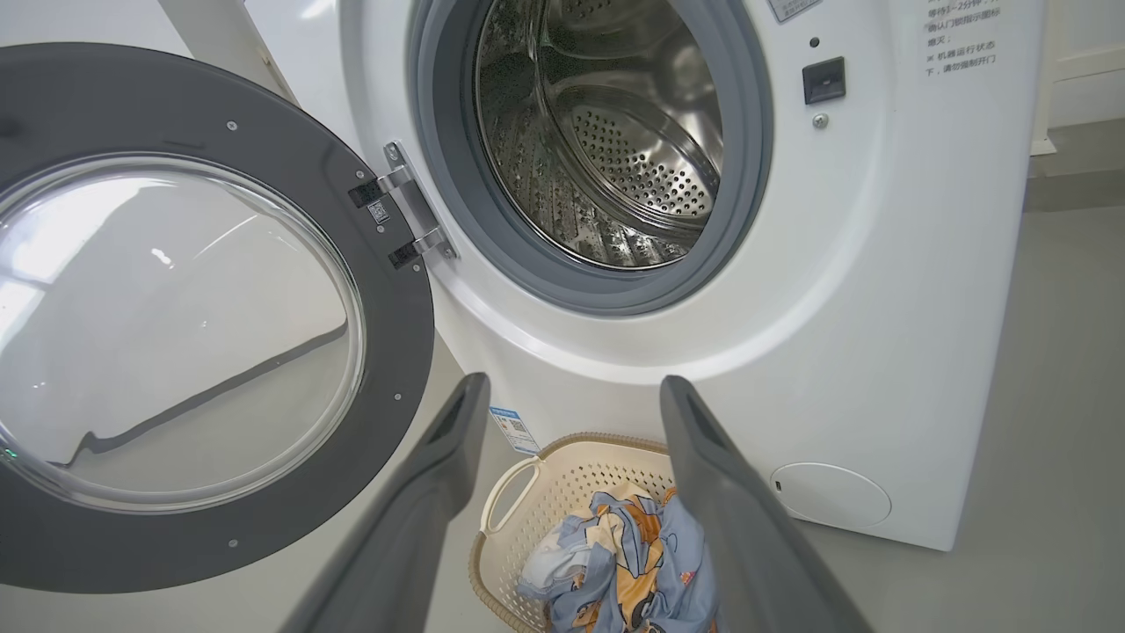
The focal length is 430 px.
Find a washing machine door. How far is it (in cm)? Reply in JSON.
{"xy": [392, 368], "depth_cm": 49.0}
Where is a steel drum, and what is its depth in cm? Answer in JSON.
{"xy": [616, 158], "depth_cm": 66.7}
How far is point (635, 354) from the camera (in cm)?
45.7
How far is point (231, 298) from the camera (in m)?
0.40
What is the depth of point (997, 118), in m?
0.20
